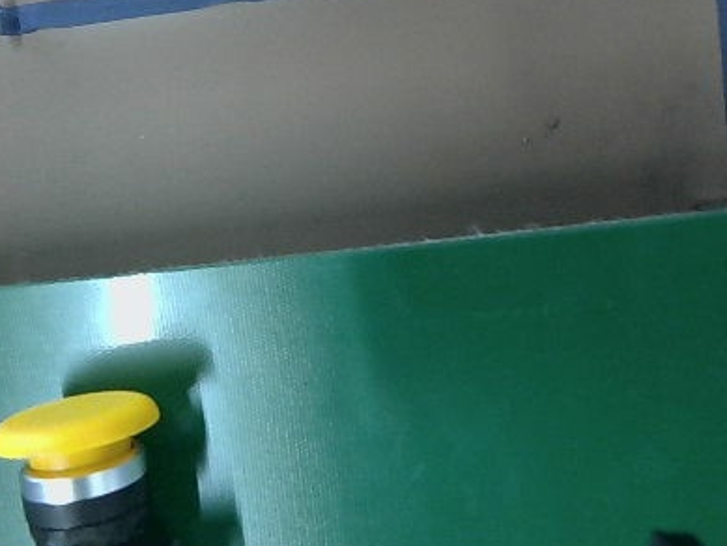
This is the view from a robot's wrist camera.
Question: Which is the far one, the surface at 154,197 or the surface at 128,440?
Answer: The surface at 154,197

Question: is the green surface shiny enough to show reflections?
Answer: yes, it is

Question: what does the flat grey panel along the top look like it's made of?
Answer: bare metal, by the look of it

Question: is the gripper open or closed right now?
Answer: can't tell, the jaws aren't clearly in view

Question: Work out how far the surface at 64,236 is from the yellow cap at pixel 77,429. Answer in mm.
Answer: 112 mm

